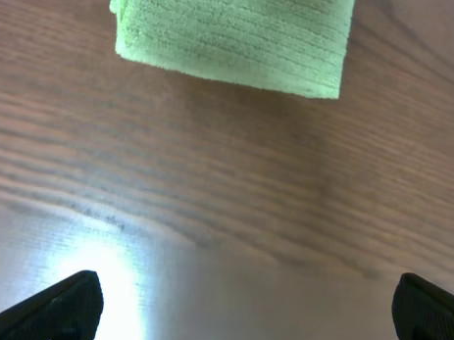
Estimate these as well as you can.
Work out where to send the fingers, relative to themselves, to reach the green cloth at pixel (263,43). Answer in inches. Use signs: + is right and down and forward.

0.5, -2.3, 6.5

